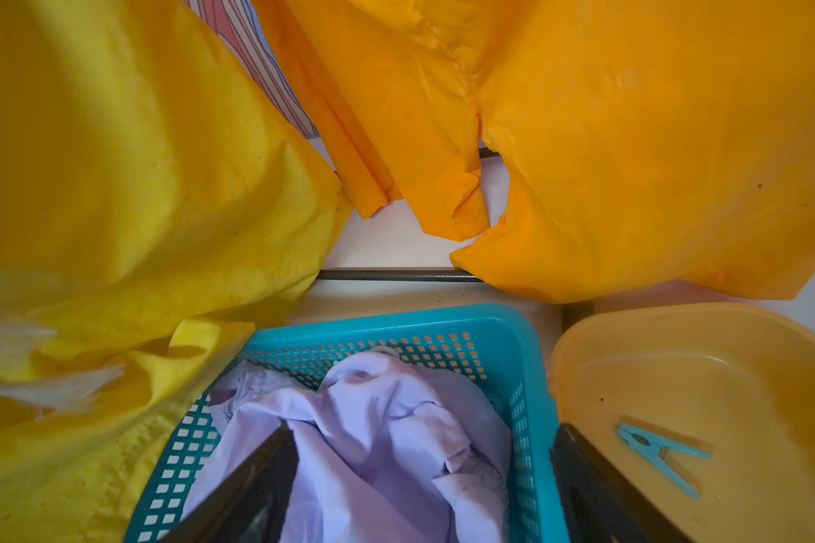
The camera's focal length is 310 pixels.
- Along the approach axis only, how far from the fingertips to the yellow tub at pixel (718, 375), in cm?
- 12.5 cm.
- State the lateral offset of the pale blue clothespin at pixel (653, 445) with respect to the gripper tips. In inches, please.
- Right by 6.8 in.
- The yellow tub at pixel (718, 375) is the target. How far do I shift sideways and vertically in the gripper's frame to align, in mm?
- Right by 232 mm, then down by 97 mm.
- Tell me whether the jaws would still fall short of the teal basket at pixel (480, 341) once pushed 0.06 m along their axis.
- Yes.
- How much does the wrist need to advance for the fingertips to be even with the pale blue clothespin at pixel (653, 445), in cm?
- 9.4 cm.
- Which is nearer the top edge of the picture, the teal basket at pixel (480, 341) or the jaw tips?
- The teal basket at pixel (480, 341).
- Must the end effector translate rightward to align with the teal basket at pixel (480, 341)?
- Yes.
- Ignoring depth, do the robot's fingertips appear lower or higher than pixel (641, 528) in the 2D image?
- Higher.
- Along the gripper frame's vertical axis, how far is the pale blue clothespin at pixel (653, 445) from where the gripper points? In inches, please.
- Down by 5.2 in.
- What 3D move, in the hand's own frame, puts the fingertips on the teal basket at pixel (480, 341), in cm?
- Right by 4.2 cm, then down by 7.7 cm, then forward by 13.8 cm.
